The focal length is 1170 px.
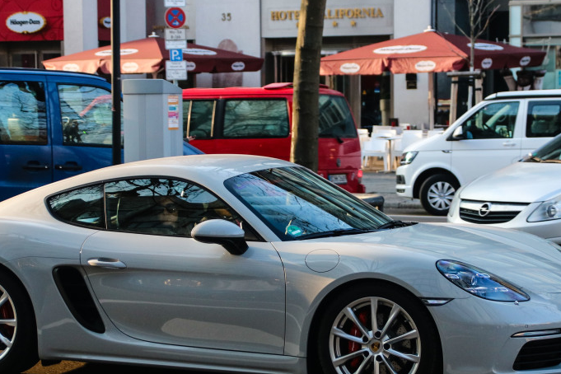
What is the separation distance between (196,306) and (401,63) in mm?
17500

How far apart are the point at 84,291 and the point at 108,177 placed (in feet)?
2.26

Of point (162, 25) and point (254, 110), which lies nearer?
point (254, 110)

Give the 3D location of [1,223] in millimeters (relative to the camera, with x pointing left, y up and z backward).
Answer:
(1611, -212, -6746)

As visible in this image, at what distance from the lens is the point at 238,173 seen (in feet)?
21.6

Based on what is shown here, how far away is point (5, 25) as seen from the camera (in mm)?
33927

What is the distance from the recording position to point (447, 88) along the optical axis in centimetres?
3099

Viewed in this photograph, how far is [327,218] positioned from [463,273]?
3.25ft

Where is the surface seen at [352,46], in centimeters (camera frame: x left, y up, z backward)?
(-198, 383, -3222)

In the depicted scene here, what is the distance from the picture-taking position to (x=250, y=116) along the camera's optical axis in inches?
672

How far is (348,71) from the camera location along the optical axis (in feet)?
77.8

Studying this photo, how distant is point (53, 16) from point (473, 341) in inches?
1157

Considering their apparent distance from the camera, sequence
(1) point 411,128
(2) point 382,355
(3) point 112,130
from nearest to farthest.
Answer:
(2) point 382,355 < (3) point 112,130 < (1) point 411,128

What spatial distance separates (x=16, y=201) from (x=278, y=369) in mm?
2002

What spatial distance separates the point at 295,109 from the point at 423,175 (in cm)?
328

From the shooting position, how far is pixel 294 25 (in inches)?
1283

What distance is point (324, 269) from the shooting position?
5.92 metres

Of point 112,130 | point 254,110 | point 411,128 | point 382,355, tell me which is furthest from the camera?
point 411,128

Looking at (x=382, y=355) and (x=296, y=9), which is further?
(x=296, y=9)

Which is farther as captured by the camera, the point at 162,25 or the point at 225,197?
the point at 162,25

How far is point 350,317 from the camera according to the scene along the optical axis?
230 inches

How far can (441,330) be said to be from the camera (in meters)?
5.68

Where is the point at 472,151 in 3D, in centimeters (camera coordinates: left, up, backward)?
(-284, 53, -1733)
